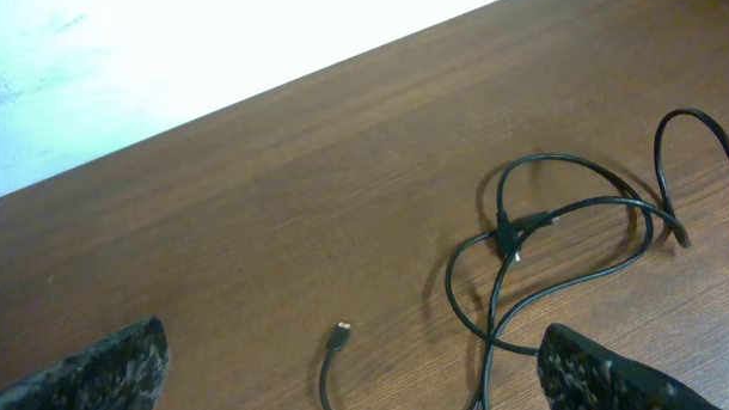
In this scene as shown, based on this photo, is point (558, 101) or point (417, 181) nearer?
point (417, 181)

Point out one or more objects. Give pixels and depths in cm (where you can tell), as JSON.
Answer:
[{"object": "free plug", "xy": [342, 330], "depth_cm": 36.6}, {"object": "cables", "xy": [503, 238]}]

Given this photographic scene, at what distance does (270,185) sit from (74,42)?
266 mm

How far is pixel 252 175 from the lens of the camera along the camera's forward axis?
488 millimetres

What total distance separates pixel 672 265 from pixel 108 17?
636mm

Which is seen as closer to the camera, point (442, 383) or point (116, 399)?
point (116, 399)

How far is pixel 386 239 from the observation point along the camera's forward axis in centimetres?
41.6

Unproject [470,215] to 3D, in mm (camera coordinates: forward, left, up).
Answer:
(421, -114, -12)

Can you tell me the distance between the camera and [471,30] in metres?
0.603

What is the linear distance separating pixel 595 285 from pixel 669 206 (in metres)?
0.126

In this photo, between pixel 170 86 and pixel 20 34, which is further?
pixel 170 86

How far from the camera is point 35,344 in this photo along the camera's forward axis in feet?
1.290

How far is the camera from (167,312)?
39.7 cm

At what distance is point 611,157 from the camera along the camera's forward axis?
443mm

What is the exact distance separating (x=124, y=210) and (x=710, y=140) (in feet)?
2.292

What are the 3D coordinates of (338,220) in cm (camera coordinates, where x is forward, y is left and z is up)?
(43.7, 2.9, -1.7)

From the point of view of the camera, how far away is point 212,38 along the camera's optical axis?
0.486 m

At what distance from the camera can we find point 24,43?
406mm
